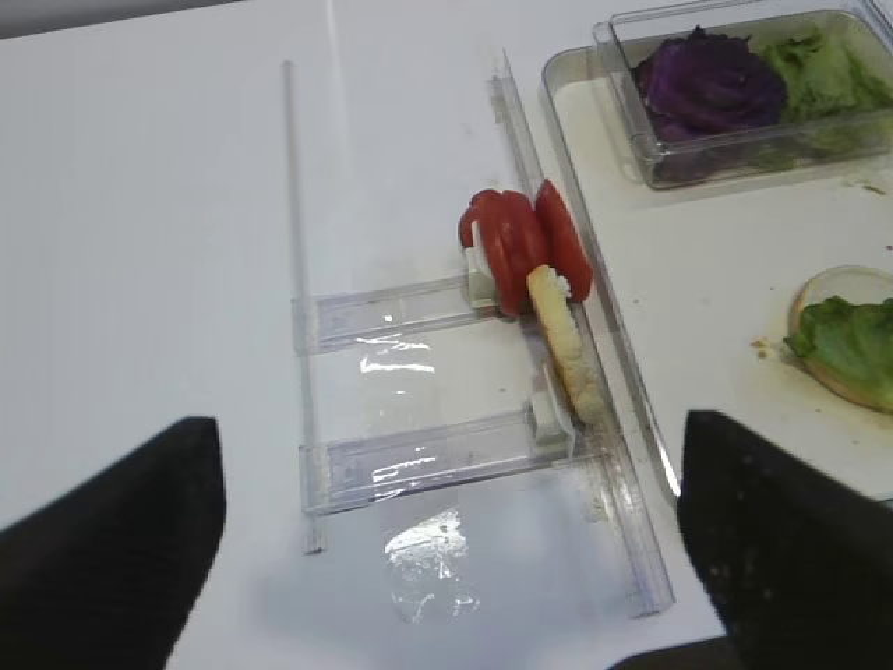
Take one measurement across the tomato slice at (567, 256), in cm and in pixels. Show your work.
True size ≈ 7.3 cm
Edge pixels: (540, 189), (584, 298)
Size in the image = √((584 - 540)² + (298 - 189)²) = 118 px
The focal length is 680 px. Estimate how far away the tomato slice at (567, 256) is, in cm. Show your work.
Depth = focal length × true size / size in the image = 680 × 7.3 / 118 = 42.1 cm
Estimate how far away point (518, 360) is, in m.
0.42
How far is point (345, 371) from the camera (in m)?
0.43
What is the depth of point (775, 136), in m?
0.44
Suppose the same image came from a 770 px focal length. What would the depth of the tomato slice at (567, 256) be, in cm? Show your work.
Depth = focal length × true size / size in the image = 770 × 7.3 / 118 = 47.6 cm
